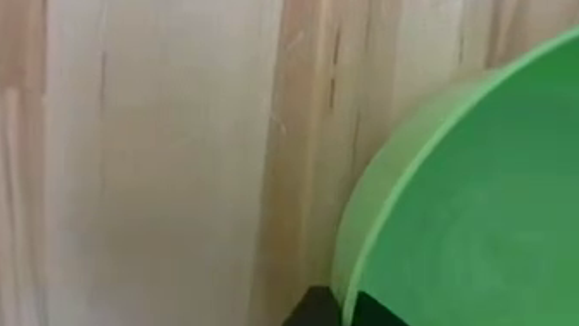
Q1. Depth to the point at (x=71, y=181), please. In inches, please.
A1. Along the camera's viewing axis, the point at (x=71, y=181) is 4.1 inches out.

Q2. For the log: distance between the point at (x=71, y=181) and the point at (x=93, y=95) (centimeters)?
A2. The segment joining the point at (x=71, y=181) and the point at (x=93, y=95) has a length of 1.7 centimeters.

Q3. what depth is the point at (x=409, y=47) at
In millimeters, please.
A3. The point at (x=409, y=47) sits 132 millimeters from the camera.

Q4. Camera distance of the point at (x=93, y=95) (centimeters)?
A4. In camera coordinates, the point at (x=93, y=95) has a depth of 10.4 centimeters.

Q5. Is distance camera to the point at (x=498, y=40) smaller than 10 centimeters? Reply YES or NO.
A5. NO

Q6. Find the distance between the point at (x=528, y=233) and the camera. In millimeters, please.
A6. In camera coordinates, the point at (x=528, y=233) has a depth of 150 millimeters.

